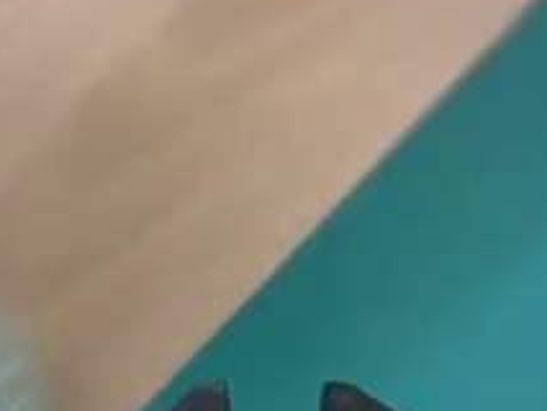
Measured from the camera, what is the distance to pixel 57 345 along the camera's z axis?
9.05 inches

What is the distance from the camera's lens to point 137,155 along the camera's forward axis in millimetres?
231

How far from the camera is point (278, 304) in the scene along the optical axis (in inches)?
11.01

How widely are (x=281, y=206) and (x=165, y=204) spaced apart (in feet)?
0.10

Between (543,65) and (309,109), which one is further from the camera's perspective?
(543,65)

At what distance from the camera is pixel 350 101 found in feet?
0.77

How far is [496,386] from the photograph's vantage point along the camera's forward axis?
28.0cm

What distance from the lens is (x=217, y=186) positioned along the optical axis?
231 mm

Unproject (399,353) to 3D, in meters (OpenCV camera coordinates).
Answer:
(0.041, 0.050, 0.280)

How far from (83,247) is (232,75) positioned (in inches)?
2.48

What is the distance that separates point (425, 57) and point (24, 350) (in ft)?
0.46

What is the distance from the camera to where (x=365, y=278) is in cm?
28.1

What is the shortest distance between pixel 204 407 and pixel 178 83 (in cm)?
15.0

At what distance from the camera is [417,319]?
11.05 inches

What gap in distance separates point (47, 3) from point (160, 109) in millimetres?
43

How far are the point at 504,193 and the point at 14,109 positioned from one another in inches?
6.27

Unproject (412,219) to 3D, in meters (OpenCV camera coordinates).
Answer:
(0.045, 0.005, 0.282)

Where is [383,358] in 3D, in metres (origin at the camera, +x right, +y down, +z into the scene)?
(0.036, 0.051, 0.280)

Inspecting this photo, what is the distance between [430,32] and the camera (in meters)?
0.24
